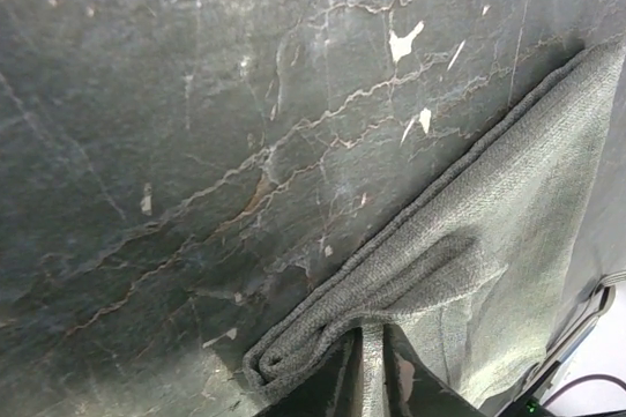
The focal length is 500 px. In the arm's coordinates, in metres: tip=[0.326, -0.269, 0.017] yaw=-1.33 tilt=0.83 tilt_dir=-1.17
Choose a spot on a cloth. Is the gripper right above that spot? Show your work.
Cloth: pixel (459, 272)
Spot straight below the gripper: (357, 324)
Gap right in the picture ≈ 0.042 m
Gap up in the picture ≈ -0.002 m
Picture right, in the arm's axes = (cos(yaw), sin(yaw)) = (cos(-1.33), sin(-1.33)) = (0.238, -0.971)
Picture up, in the arm's axes = (-sin(yaw), cos(yaw)) = (0.971, 0.238)
Move = gap right × picture right + gap up × picture up = 0.042 × (0.238, -0.971) + (-0.002) × (0.971, 0.238) = (0.008, -0.041) m
New position = tip + move = (0.326, -0.269) + (0.008, -0.041) = (0.334, -0.310) m
Distance to move = √(0.008² + (-0.041)²) = 0.042 m
Lined up (within 0.02 m)? 0.042 ≥ 0.02, so no
